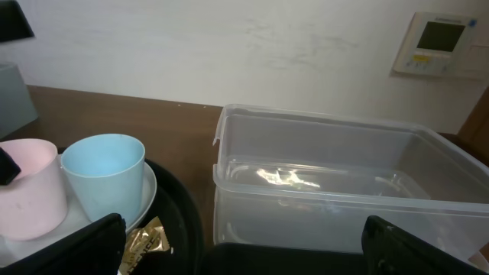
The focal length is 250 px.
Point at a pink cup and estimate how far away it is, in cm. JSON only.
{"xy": [33, 197], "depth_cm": 22.8}
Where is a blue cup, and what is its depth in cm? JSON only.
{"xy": [102, 160], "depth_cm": 29.0}
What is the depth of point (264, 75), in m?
0.59
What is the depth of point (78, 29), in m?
0.54
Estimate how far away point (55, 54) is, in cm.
57.0
